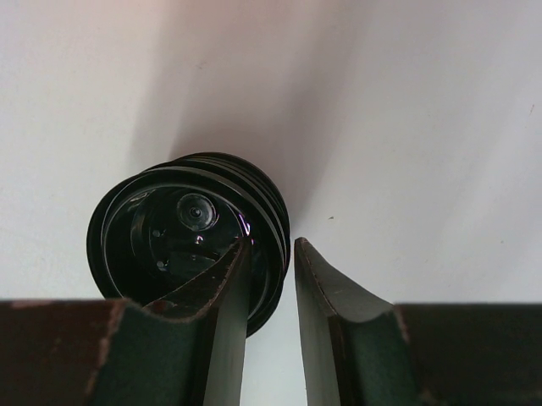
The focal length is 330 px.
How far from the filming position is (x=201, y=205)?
0.522ft

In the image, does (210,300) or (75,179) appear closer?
(210,300)

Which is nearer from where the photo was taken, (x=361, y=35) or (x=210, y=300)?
(x=210, y=300)

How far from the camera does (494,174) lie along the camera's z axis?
7.73 inches

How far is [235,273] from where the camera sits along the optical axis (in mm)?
100

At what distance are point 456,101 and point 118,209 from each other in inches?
7.44

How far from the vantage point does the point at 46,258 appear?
0.228 meters

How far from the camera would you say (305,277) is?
100 mm

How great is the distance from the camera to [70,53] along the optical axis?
19.4 cm

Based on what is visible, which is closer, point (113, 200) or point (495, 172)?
point (113, 200)

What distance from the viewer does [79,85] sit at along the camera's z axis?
19.8 cm

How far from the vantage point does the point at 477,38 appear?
0.591 feet

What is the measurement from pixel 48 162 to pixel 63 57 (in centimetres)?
6.6

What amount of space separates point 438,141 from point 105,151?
0.203 meters

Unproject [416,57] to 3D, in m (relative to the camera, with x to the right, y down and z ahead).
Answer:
(0.079, -0.083, 0.184)

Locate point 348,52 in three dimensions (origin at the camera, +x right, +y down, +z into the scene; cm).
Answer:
(4.1, -8.6, 18.6)

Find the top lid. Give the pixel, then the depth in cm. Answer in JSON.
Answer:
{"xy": [179, 238], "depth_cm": 16.4}
